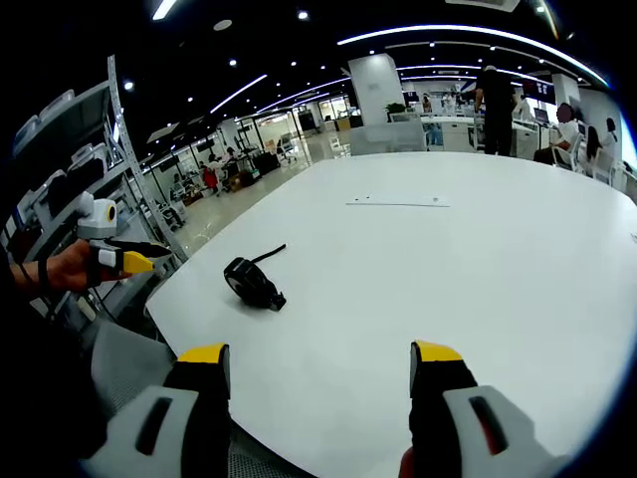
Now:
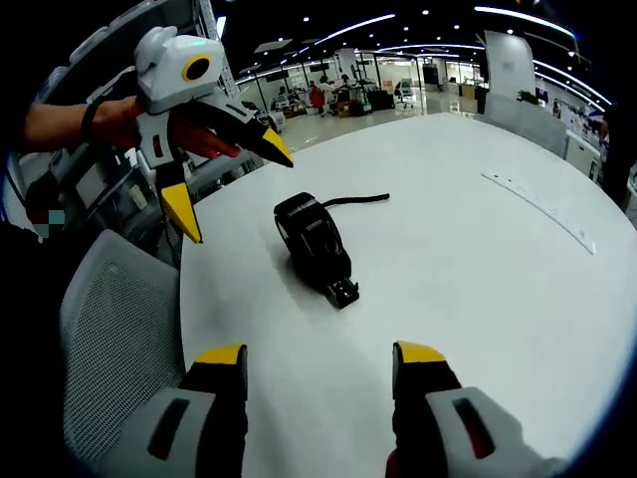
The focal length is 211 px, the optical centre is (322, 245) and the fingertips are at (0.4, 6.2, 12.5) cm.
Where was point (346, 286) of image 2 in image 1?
[276, 297]
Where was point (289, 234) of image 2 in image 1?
[238, 280]
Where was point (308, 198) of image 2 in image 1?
[240, 259]
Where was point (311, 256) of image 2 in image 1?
[254, 288]
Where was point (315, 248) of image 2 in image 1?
[253, 282]
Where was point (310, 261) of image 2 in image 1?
[254, 291]
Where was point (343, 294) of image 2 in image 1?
[277, 300]
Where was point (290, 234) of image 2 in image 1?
[239, 280]
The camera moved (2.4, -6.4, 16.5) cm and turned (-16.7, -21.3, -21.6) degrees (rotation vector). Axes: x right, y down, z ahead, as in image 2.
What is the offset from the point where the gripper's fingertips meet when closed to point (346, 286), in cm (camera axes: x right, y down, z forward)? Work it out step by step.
In image 1: (276, 297)
Lens distortion: small
With the camera's turn undone = (276, 297) rotated by (16.7, 21.3, 21.6) degrees = (350, 230)
Disparity in y = 230 - 286 = -56 px
Pixels from centre = 230 - 245 = -15 px
Depth = (focal length · move down - pixels from centre · move ahead) / disparity = (211 · (-6.4) - (-15) · 16.5) / (-56) = (-1350.4 - (-247.5)) / (-56) = -1102.9 / (-56) = 19.7 cm
Right of the camera = (x - centre x) · depth / focal length = (346 - 322) · 19.7 / 211 = 2.2 cm
Down from the camera = (y - centre y) · depth / focal length = (286 - 245) · 19.7 / 211 = 3.8 cm
Offset = (right, down, depth) - fingertips = (2.2, 3.8, 19.7) - (0.4, 6.2, 12.5) = (1.8, -2.4, 7.2) cm
Would the fingertips close on that exact spot? no
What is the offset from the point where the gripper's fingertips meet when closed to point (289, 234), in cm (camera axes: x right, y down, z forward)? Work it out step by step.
In image 1: (238, 280)
Lens distortion: too large to triangulate
Depth by eye ≈ 19.6 cm
Right of the camera = (x - centre x) · depth / focal length = (289 - 322) · 19.6 / 211 = -3.1 cm
Down from the camera = (y - centre y) · depth / focal length = (234 - 245) · 19.6 / 211 = -1.0 cm
Offset = (right, down, depth) - fingertips = (-3.1, -1.0, 19.6) - (0.4, 6.2, 12.5) = (-3.5, -7.2, 7.1) cm
Would the fingertips close on that exact spot? no
